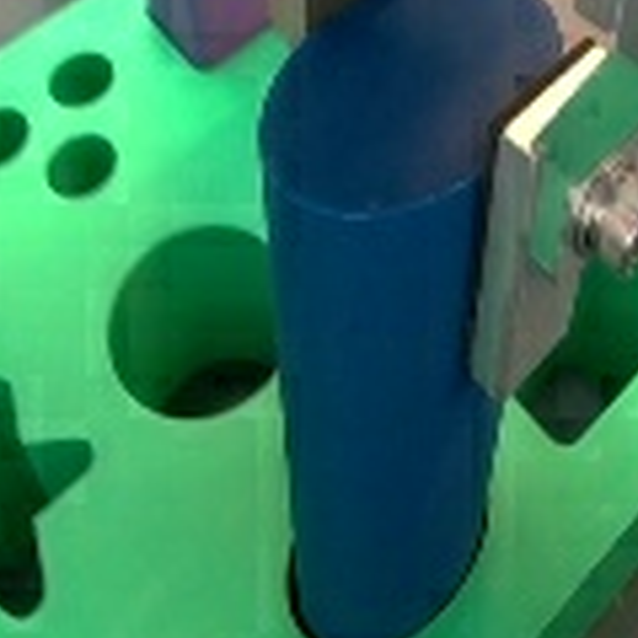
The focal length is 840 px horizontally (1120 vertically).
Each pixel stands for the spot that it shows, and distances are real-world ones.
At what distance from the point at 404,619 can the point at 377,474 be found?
0.147 feet

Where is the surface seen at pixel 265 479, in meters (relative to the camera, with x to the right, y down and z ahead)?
(-0.013, 0.031, 0.211)

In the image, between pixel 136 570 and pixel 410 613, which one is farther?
pixel 136 570

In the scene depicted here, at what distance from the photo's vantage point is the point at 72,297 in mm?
244

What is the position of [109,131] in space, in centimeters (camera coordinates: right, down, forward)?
(-6.6, -4.4, 27.7)

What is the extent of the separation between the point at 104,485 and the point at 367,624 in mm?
76

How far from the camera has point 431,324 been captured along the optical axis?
0.412 ft

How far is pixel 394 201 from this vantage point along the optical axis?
0.371ft

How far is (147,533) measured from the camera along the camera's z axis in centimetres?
20.6

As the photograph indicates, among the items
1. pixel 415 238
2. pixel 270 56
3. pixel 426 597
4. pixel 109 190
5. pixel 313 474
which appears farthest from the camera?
pixel 270 56

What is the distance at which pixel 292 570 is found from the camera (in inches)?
8.03

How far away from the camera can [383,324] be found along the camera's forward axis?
124 mm

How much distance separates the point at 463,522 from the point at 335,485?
1.30 inches

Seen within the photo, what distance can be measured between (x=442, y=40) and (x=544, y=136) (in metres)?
0.032

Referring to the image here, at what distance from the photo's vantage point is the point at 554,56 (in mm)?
128

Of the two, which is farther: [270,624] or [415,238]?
[270,624]

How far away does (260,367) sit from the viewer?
0.945 feet

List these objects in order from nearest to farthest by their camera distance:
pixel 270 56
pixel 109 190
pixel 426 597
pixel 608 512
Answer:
pixel 426 597, pixel 608 512, pixel 109 190, pixel 270 56

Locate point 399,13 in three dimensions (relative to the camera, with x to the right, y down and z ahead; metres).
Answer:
(0.013, -0.037, 0.138)

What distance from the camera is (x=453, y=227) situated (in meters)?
0.116

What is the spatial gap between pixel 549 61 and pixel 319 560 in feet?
0.281

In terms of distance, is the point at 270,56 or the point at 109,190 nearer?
the point at 109,190
